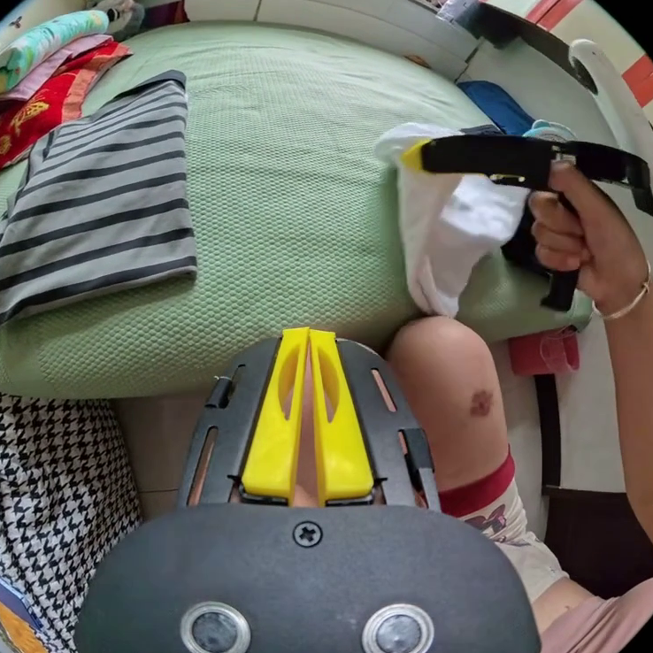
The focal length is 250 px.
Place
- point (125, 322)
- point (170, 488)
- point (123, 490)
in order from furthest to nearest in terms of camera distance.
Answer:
point (170, 488), point (123, 490), point (125, 322)

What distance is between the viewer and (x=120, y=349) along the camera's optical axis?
228 mm

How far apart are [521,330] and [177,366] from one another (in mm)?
738

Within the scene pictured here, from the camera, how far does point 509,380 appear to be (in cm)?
111.7

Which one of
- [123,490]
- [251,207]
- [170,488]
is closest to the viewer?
[251,207]

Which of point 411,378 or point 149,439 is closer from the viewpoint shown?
point 411,378

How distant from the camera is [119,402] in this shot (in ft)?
1.872

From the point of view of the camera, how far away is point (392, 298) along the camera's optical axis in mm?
354

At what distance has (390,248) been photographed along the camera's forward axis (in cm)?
37.0

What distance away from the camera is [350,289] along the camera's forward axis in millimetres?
335

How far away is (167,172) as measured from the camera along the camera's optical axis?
24.3 cm

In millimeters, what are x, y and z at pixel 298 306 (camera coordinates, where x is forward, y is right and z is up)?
(312, -35, 26)

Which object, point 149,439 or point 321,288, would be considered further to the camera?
point 149,439

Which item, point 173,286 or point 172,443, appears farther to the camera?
point 172,443

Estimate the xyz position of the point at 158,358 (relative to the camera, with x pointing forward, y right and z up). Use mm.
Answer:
(251, -199, -35)

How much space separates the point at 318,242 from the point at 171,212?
19.7 cm

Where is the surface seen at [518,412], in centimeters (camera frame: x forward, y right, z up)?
(109.7, 109.3, -45.7)

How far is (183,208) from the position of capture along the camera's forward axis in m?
0.254

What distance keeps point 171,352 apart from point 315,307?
0.615 feet

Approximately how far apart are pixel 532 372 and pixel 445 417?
51.00 inches

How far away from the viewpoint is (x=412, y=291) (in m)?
0.362

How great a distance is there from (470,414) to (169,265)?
1.298 ft

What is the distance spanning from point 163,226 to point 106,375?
19.6cm
